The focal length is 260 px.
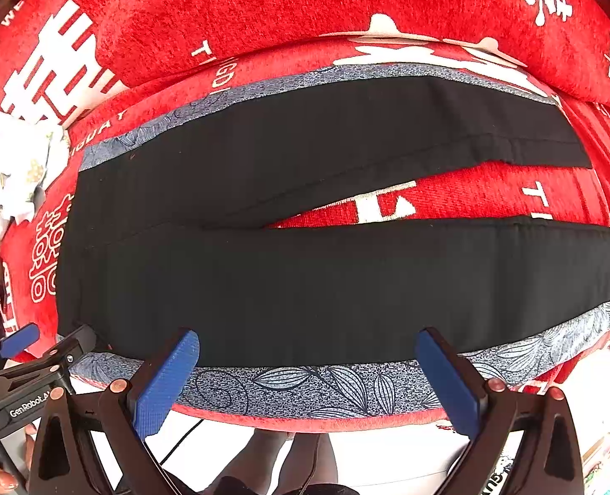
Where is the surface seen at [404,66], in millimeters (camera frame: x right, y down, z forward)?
(116, -215, 230)

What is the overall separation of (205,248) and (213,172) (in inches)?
2.99

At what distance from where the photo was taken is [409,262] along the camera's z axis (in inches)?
7.33

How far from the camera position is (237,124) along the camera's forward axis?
0.243 metres

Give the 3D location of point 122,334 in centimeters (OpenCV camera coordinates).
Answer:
(-19.5, 9.1, 21.2)

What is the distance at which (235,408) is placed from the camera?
0.192 meters

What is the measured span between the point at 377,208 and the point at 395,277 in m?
0.060

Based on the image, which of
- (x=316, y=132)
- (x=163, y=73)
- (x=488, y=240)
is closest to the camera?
(x=488, y=240)

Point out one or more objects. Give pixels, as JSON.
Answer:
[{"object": "backrest", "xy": [271, 17]}]

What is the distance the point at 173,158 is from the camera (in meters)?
0.251

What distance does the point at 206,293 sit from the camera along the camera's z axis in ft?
0.678

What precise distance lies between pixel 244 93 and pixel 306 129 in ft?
0.338

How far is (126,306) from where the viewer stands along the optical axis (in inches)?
8.56

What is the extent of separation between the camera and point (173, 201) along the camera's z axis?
0.770 ft

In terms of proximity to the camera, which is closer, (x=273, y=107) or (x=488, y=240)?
(x=488, y=240)

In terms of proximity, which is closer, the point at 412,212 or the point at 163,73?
the point at 412,212

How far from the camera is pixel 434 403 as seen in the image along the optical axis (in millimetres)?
167

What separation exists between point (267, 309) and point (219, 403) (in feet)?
0.342
